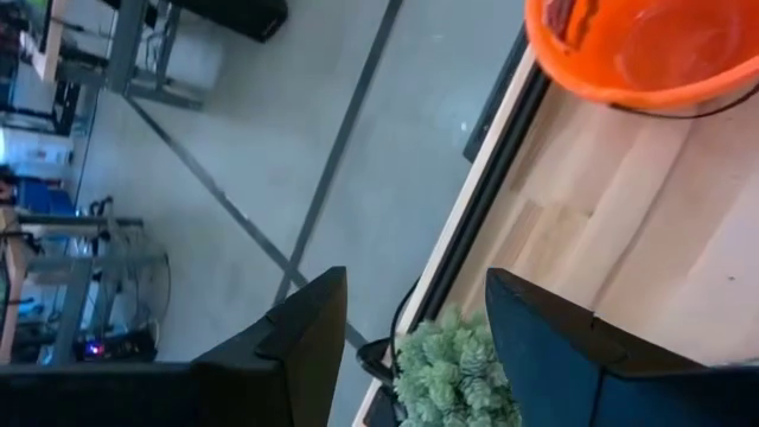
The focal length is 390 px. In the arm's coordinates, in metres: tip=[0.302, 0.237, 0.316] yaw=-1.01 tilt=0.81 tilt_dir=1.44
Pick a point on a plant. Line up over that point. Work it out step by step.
Plant: pixel (452, 383)
Where the gripper would land: (613, 272)
Offset right in the image: about -0.104 m
Offset up in the image: about -0.090 m
Image right, in the arm's axes = (cos(yaw), sin(yaw)) = (cos(-1.01), sin(-1.01)) = (0.532, -0.847)
Image up, in the arm's axes = (-sin(yaw), cos(yaw)) = (0.847, 0.532)
Move = offset right * image right + offset up * image up = -0.104 * (0.532, -0.847) + (-0.090) * (0.847, 0.532) = (-0.132, 0.040) m
New position = tip + move = (0.302, 0.237) + (-0.132, 0.040) = (0.170, 0.277) m
Length of the move = sqrt((-0.132)^2 + 0.040^2) = 0.138 m
Lined up to begin with (within 0.02 m)? 0.138 >= 0.02, so no
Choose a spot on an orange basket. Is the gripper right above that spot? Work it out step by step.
Orange basket: pixel (642, 53)
Where the gripper would land: (613, 272)
Offset right in the image: about 0.040 m
Offset up in the image: about 0.193 m
Image right, in the arm's axes = (cos(yaw), sin(yaw)) = (cos(-1.01), sin(-1.01)) = (0.532, -0.847)
Image up, in the arm's axes = (-sin(yaw), cos(yaw)) = (0.847, 0.532)
Move = offset right * image right + offset up * image up = 0.040 * (0.532, -0.847) + 0.193 * (0.847, 0.532) = (0.185, 0.069) m
New position = tip + move = (0.302, 0.237) + (0.185, 0.069) = (0.487, 0.306) m
Length of the move = sqrt(0.185^2 + 0.069^2) = 0.197 m
Lined up (within 0.02 m)? 0.197 >= 0.02, so no
